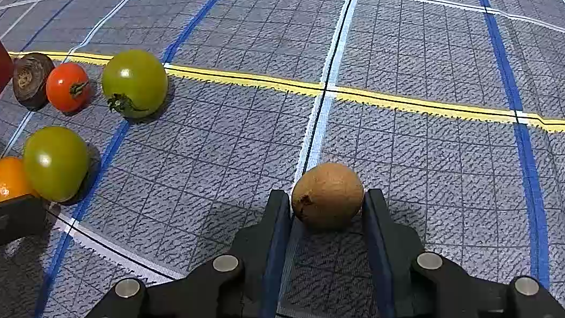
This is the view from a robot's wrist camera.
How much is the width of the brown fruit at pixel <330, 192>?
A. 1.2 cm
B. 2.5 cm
B
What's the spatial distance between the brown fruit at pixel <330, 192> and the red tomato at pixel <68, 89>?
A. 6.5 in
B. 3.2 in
A
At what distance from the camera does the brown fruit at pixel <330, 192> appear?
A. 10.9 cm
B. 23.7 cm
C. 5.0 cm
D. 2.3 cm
A
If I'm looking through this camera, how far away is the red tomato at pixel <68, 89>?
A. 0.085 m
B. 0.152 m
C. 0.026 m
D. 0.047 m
B
